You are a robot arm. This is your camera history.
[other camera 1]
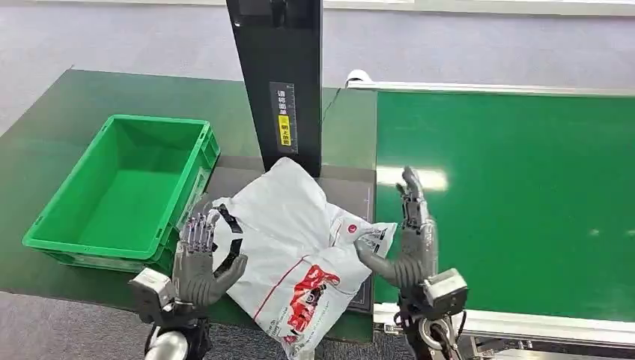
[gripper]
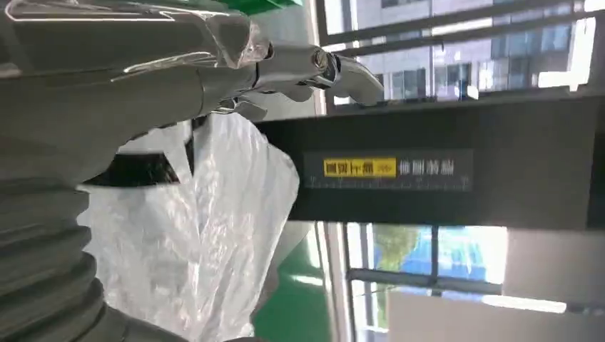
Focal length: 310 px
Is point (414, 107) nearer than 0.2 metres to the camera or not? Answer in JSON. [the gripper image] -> {"estimate": false}
